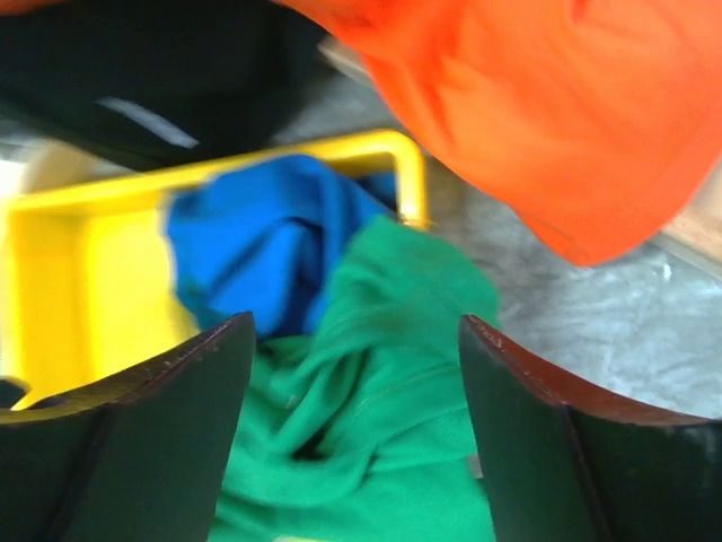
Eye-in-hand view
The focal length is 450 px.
viewer distance to the spot at 500,143: 228 mm
distance camera to the spot at 595,158: 216 mm
the spot at 143,50 observed depth: 228 mm
more distant of the spot at 531,86 / the spot at 239,105: the spot at 239,105
the spot at 143,50 to the spot at 239,105 dist: 77 mm
the spot at 422,137/the spot at 184,412 farther from lens: the spot at 422,137
